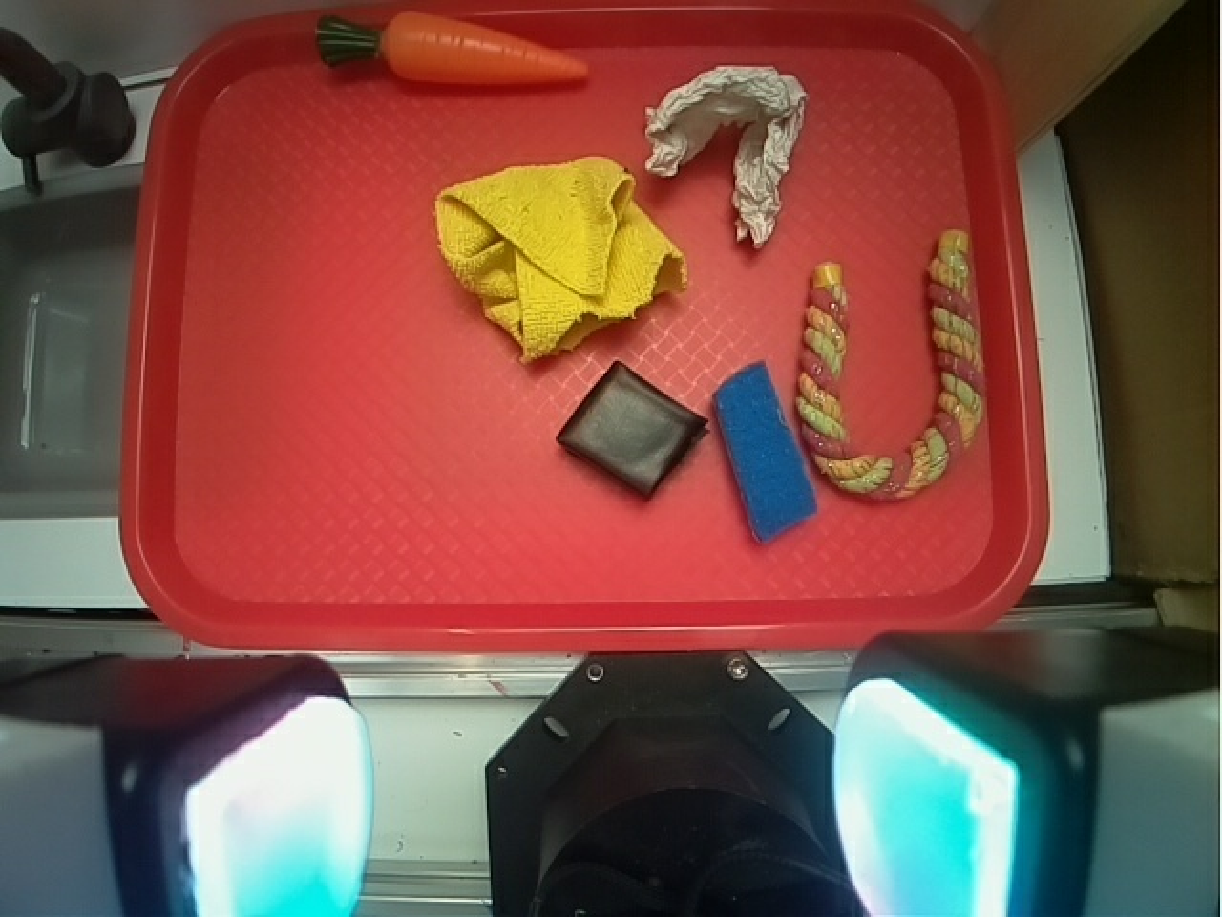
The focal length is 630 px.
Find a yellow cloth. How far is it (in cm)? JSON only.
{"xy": [558, 255], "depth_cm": 26.4}
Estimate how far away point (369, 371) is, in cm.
29.8
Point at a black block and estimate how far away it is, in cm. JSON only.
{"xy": [631, 430], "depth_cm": 26.8}
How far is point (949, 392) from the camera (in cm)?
28.0
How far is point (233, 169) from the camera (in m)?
0.310
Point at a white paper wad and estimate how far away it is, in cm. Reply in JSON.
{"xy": [762, 157], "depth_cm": 26.9}
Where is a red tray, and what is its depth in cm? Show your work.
Pixel: (346, 518)
Opposite edges: (130, 325), (1032, 325)
Size in the image = 1032 - 130 = 902 px
Physical size ≈ 42.1 cm
Distance from the camera = focal length × physical size / size in the image = 630 × 42.1 / 902 = 29.4 cm
